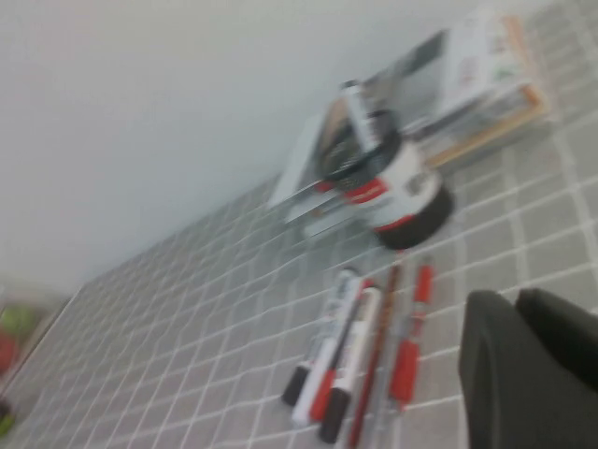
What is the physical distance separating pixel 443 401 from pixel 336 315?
14.5 centimetres

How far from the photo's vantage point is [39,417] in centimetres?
85.5

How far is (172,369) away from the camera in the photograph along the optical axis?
0.67 meters

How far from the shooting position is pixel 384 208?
49.9cm

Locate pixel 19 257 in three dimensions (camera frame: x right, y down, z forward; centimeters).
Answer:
(-59.4, 5.9, 124.4)

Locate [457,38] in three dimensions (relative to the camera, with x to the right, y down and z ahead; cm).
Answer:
(18.5, -21.5, 63.7)

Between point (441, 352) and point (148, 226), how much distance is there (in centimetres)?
80.3

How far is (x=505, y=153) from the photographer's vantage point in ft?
1.72

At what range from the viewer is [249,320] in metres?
0.63

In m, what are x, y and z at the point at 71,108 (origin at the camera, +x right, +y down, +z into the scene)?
(-0.359, -0.199, 0.930)

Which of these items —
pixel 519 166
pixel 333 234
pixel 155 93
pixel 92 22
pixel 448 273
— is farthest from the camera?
pixel 155 93

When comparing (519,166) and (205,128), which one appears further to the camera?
(205,128)

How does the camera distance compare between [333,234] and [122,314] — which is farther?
[122,314]

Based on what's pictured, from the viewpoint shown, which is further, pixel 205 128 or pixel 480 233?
pixel 205 128

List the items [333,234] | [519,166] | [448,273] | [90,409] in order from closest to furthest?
[448,273], [519,166], [333,234], [90,409]

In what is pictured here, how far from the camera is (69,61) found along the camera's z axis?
2.835 feet

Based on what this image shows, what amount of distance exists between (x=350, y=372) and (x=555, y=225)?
18.5 centimetres

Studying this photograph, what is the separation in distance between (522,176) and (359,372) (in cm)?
21.7

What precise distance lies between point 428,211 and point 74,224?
0.84m

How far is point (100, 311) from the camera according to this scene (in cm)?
105.6

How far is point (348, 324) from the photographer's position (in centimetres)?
47.6

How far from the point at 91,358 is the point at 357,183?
0.60 m

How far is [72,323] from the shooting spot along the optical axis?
113.4cm
